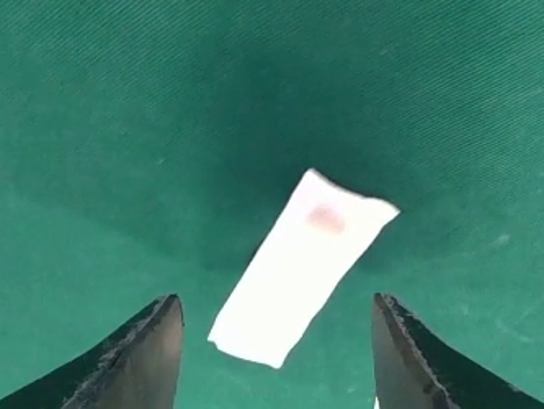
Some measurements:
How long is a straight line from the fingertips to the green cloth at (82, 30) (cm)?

Approximately 7.2 cm

